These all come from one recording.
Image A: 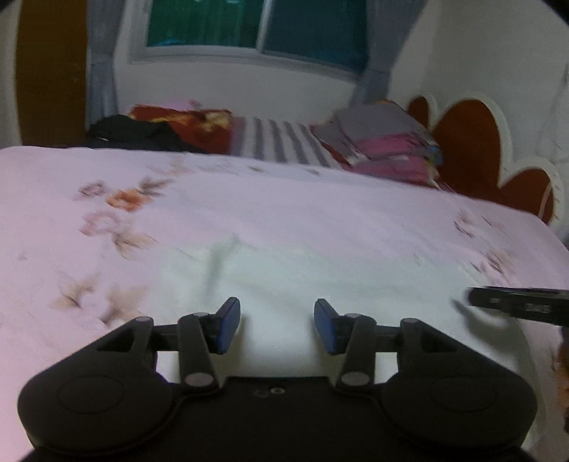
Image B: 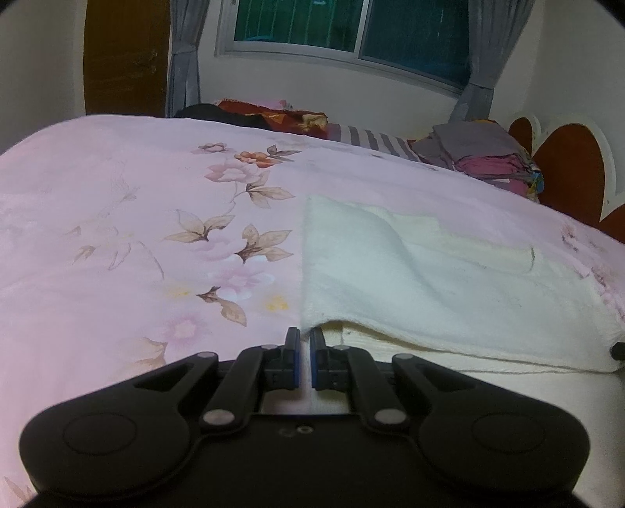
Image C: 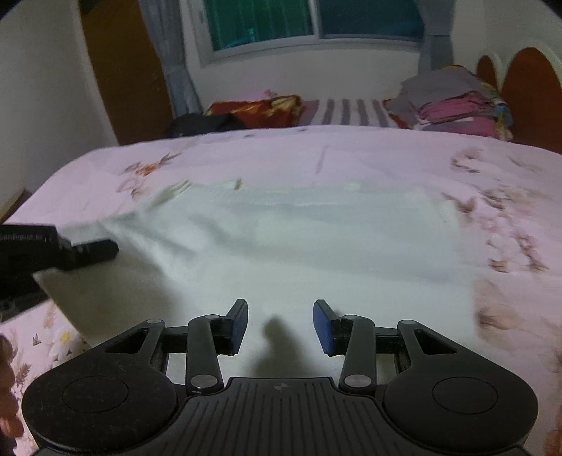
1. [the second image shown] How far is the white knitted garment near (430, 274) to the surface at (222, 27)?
2.002 m
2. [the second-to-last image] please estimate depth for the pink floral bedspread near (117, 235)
0.208 m
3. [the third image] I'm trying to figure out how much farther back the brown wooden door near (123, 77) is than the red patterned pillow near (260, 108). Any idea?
0.431 m
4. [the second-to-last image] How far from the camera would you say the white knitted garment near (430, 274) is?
0.227 m
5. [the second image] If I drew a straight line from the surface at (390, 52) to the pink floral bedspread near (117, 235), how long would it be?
1.926 m
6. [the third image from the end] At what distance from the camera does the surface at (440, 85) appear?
1.347 m
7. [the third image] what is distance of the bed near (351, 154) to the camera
0.375 m
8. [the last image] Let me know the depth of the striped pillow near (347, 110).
1.398 m
